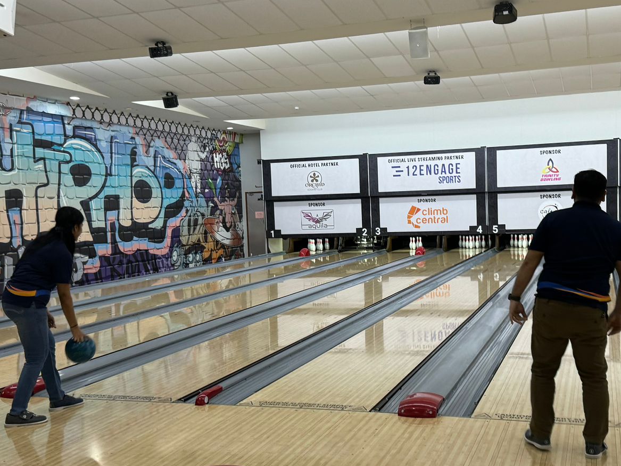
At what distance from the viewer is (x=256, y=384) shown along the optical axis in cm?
450

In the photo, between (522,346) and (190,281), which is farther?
(190,281)

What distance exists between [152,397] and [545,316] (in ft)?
7.92

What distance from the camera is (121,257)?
11.6 metres

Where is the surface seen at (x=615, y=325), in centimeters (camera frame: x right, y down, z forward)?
(130, 40, 295)

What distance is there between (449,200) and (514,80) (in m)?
3.42

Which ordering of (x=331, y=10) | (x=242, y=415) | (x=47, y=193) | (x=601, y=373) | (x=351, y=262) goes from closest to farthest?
(x=601, y=373), (x=242, y=415), (x=331, y=10), (x=47, y=193), (x=351, y=262)

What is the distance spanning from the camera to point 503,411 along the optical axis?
3650mm

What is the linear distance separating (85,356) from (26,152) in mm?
6514

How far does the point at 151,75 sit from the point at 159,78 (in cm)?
15

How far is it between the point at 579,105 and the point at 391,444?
36.7 feet

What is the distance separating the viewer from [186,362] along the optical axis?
5.17 meters

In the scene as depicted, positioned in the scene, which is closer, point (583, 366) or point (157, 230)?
point (583, 366)

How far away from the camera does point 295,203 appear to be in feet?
47.8

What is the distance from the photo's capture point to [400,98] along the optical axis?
12.0m

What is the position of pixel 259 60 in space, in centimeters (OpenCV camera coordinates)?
(-59, -203, 859)

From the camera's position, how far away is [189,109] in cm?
1229

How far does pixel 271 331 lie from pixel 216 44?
3006mm

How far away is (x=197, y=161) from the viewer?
13.8 m

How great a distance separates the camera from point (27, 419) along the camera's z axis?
12.7 ft

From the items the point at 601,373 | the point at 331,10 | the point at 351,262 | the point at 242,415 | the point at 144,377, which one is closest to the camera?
the point at 601,373

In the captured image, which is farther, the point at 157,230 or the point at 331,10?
the point at 157,230

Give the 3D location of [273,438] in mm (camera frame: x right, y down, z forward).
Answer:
(-178, 995, 3431)
